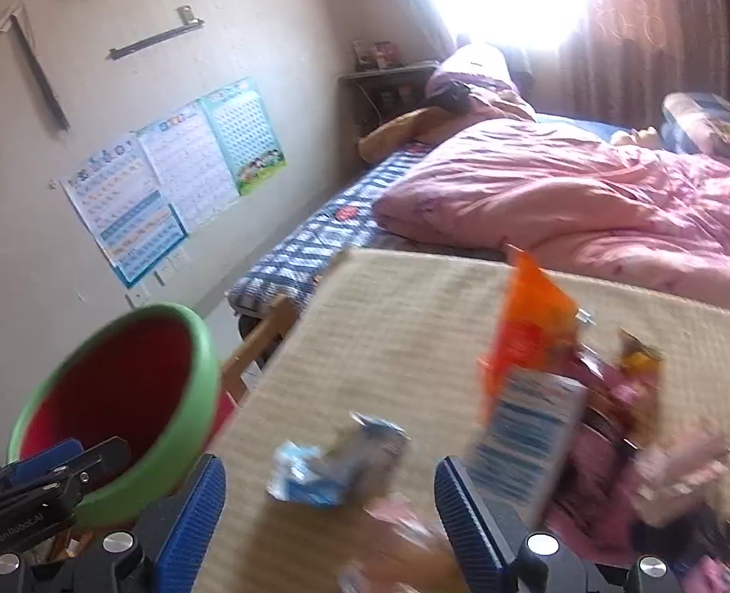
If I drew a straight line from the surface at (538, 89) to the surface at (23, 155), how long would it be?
Roughly 280 cm.
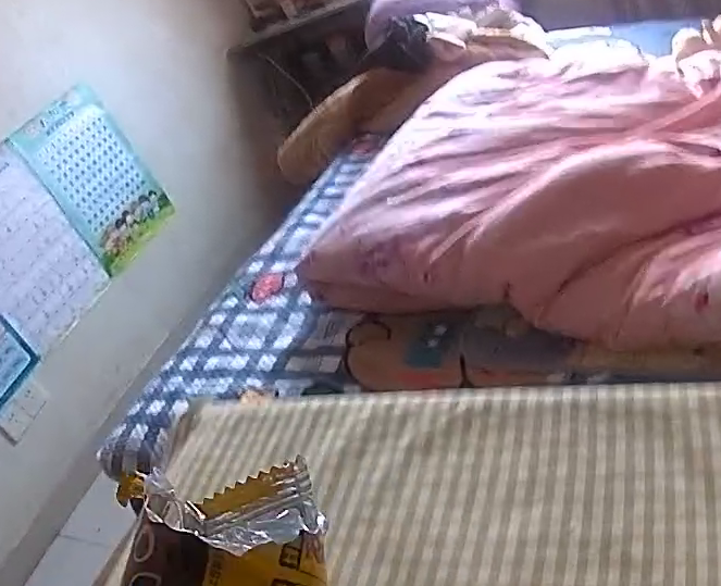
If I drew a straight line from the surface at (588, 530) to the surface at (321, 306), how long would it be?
Roughly 93 cm.
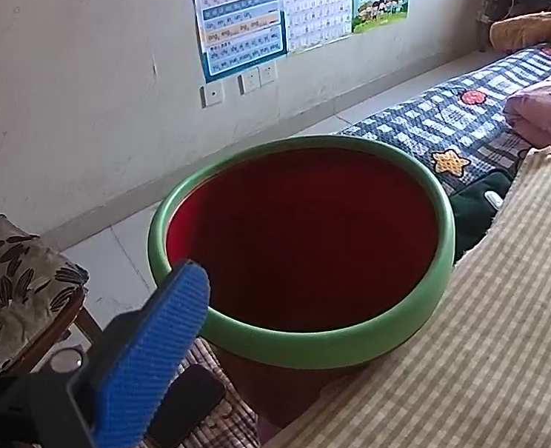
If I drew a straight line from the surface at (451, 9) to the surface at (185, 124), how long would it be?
Roughly 172 cm.
